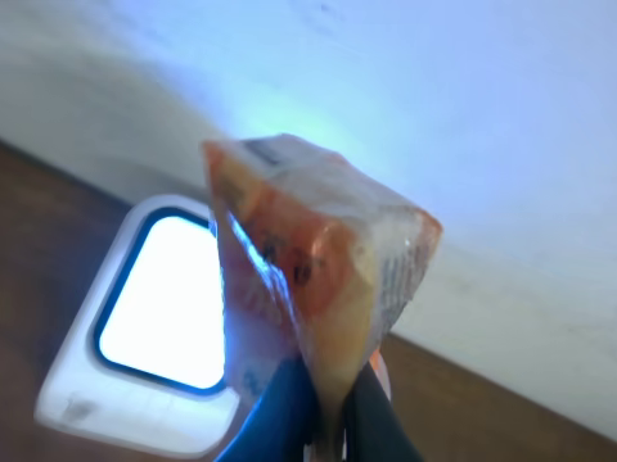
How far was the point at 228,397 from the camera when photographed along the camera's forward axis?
0.215 m

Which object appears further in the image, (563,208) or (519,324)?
(519,324)

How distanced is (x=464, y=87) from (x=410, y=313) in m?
0.203

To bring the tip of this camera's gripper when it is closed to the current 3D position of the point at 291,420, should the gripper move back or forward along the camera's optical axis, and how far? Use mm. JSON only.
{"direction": "back", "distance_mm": 26}

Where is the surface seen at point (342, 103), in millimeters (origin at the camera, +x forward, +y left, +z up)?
(196, -16, 60)

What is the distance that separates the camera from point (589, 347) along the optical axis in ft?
0.992

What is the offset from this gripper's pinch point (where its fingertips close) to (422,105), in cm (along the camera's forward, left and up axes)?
(9.1, -4.9, 9.1)

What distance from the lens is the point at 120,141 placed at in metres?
0.256

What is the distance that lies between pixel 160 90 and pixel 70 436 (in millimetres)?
195

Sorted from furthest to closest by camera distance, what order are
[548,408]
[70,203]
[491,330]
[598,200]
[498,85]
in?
[548,408]
[491,330]
[70,203]
[598,200]
[498,85]

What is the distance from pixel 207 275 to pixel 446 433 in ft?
0.841

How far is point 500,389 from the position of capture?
1.295 ft

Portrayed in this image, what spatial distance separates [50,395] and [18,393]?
5.2 centimetres

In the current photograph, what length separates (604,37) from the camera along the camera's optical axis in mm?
146

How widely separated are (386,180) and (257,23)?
0.101 meters

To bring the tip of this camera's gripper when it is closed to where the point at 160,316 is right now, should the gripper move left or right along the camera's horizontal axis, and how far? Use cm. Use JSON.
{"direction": "left", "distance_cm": 7.6}

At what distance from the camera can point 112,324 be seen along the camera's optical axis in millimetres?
202

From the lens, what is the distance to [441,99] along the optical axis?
0.181 metres

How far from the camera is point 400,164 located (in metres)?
0.216

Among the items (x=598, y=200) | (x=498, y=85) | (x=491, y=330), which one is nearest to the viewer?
(x=498, y=85)

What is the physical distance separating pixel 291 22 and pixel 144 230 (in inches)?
4.87

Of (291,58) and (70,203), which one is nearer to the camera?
(291,58)

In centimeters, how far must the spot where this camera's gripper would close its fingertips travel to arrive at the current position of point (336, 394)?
1.9

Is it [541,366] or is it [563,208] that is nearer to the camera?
[563,208]

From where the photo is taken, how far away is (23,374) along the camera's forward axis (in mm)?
233

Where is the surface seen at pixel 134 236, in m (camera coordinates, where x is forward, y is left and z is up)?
(0.214, 0.088, -0.003)

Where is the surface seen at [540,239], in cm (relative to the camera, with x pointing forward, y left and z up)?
(23.0, -13.0, -0.5)
